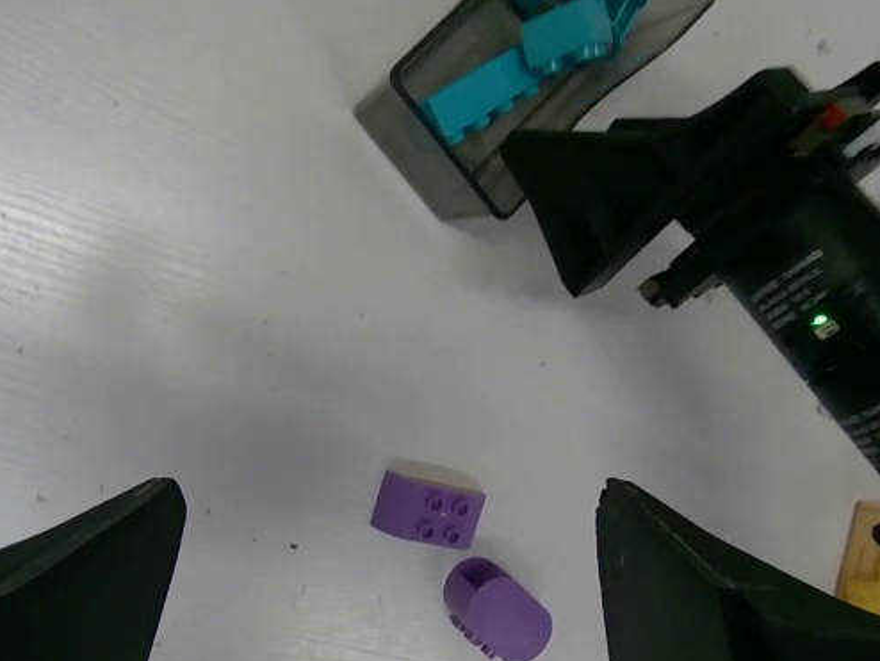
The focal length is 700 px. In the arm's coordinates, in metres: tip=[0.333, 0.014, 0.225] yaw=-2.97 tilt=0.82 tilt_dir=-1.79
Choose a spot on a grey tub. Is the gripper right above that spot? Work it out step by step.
Grey tub: pixel (440, 155)
Spot straight below the gripper: (221, 395)
Error right in the picture ≈ 0.088 m
Error up in the picture ≈ 0.109 m
Picture right, in the arm's axes = (cos(yaw), sin(yaw)) = (cos(-2.97), sin(-2.97)) = (-0.985, -0.171)
Picture up, in the arm's axes = (-sin(yaw), cos(yaw)) = (0.171, -0.985)
Move = error right * picture right + error up * picture up = 0.088 * (-0.985, -0.171) + 0.109 * (0.171, -0.985) = (-0.068, -0.122) m
Target = tip + move = (0.333, 0.014) + (-0.068, -0.122) = (0.265, -0.108) m
Length of the move = sqrt((-0.068)^2 + (-0.122)^2) = 0.140 m
Lined up (within 0.02 m)? 0.140 >= 0.02, so no
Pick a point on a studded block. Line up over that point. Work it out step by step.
Studded block: pixel (428, 508)
Spot straight below the gripper: (221, 395)
Error right in the picture ≈ 0.103 m
Error up in the picture ≈ -0.061 m
Picture right, in the arm's axes = (cos(yaw), sin(yaw)) = (cos(-2.97), sin(-2.97)) = (-0.985, -0.171)
Picture up, in the arm's axes = (-sin(yaw), cos(yaw)) = (0.171, -0.985)
Move = error right * picture right + error up * picture up = 0.103 * (-0.985, -0.171) + (-0.061) * (0.171, -0.985) = (-0.112, 0.042) m
Target = tip + move = (0.333, 0.014) + (-0.112, 0.042) = (0.221, 0.056) m
Length of the move = sqrt((-0.112)^2 + 0.042^2) = 0.120 m
Lined up already (within 0.02 m)? 0.120 >= 0.02, so no
